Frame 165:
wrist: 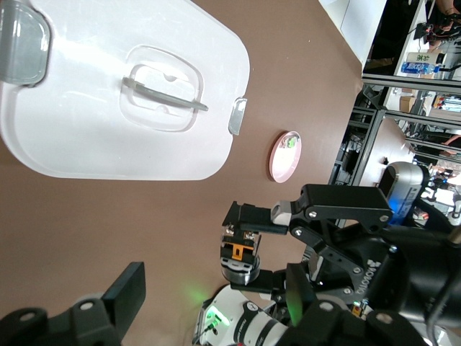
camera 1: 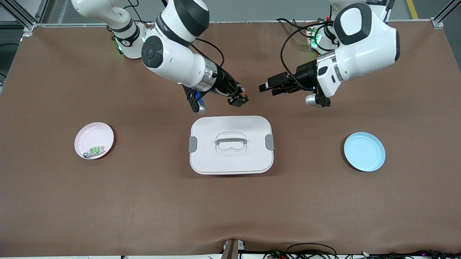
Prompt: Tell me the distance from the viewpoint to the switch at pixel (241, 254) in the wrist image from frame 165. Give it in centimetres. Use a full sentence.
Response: Along the camera's viewing axis, the switch at pixel (241, 254) in the wrist image from frame 165 is 21.3 cm out.

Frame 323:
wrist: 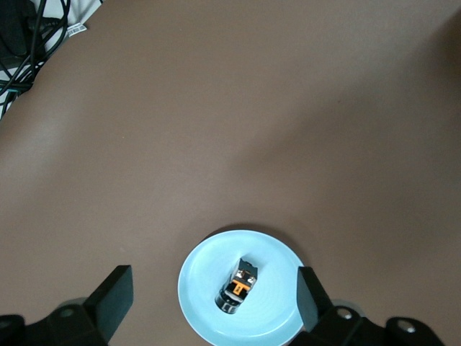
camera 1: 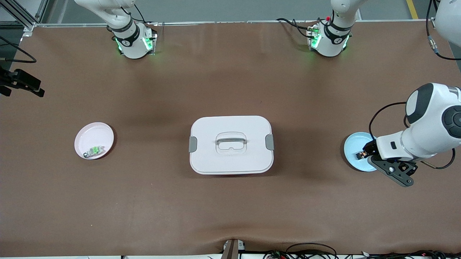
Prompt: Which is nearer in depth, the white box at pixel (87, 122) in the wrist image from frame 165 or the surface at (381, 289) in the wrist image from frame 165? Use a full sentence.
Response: Depth-wise, of the white box at pixel (87, 122) in the wrist image from frame 165 and the surface at (381, 289) in the wrist image from frame 165, the nearer is the surface at (381, 289) in the wrist image from frame 165.

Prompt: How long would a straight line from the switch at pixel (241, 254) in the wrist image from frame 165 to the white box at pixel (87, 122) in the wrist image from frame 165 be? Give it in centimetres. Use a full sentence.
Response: The distance of the switch at pixel (241, 254) in the wrist image from frame 165 from the white box at pixel (87, 122) in the wrist image from frame 165 is about 21.6 cm.

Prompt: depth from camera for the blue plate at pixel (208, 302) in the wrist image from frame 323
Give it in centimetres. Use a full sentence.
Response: The estimated depth of the blue plate at pixel (208, 302) in the wrist image from frame 323 from the camera is 40.6 cm.

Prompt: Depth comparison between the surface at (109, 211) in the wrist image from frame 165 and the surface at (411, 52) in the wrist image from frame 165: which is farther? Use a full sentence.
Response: Seen from the camera, of the surface at (109, 211) in the wrist image from frame 165 and the surface at (411, 52) in the wrist image from frame 165 the further one is the surface at (411, 52) in the wrist image from frame 165.

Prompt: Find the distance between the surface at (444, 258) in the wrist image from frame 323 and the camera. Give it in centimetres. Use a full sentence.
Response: The surface at (444, 258) in the wrist image from frame 323 appears at a camera distance of 36.7 cm.

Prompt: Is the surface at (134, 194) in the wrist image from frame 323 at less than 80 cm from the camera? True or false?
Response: true

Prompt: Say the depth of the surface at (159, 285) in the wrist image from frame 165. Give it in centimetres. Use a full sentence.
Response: The range from the camera to the surface at (159, 285) in the wrist image from frame 165 is 69.2 cm.

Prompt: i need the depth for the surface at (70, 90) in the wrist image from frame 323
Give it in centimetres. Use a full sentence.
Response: From where the picture was taken, the surface at (70, 90) in the wrist image from frame 323 is about 38.7 cm away.

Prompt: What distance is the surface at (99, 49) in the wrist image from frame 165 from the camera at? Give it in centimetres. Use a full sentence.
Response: The camera depth at the surface at (99, 49) in the wrist image from frame 165 is 28.3 cm.

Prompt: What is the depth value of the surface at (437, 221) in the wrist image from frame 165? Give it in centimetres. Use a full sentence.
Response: The camera is separated from the surface at (437, 221) in the wrist image from frame 165 by 21.9 cm.

